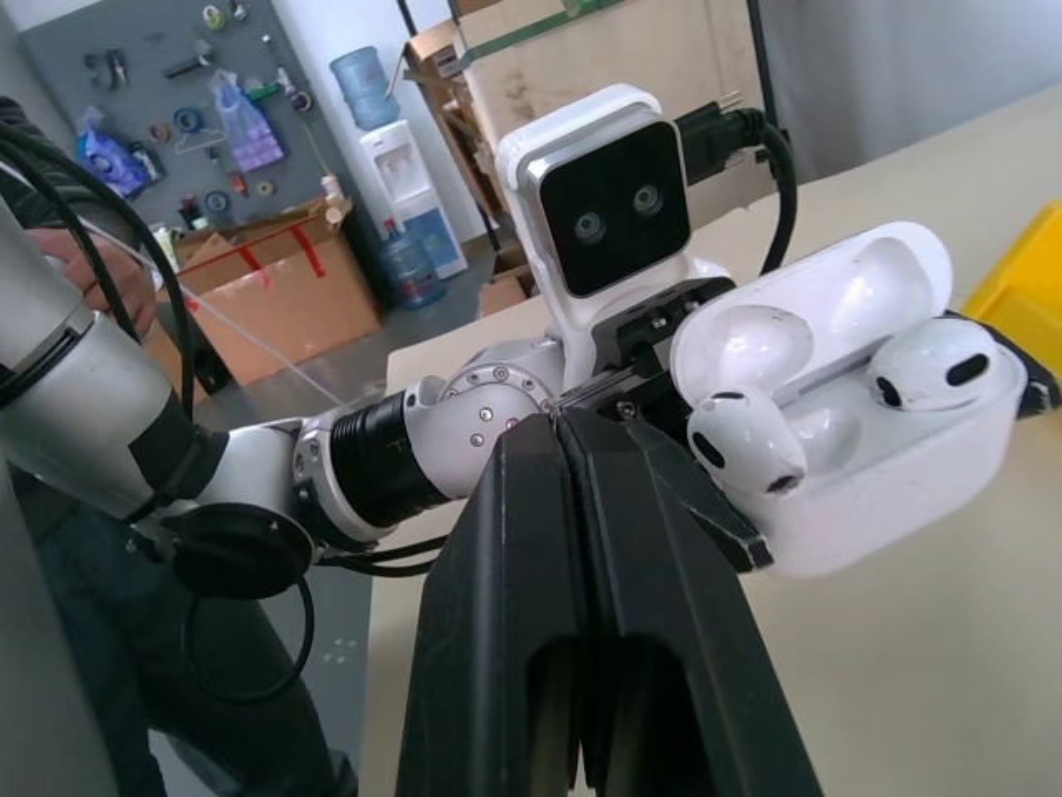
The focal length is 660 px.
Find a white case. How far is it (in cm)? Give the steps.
Pixel: (798, 332)
Opposite edges: (791, 265), (922, 526)
Size in the image = √((922 − 791)² + (526 − 265)²) = 292 px
Actual size ≈ 4.7 cm
Distance = focal length × actual size ÷ size in the image = 660 × 4.7 ÷ 292 = 10.6 cm
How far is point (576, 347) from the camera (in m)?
0.20
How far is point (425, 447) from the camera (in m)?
0.27
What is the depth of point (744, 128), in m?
0.19
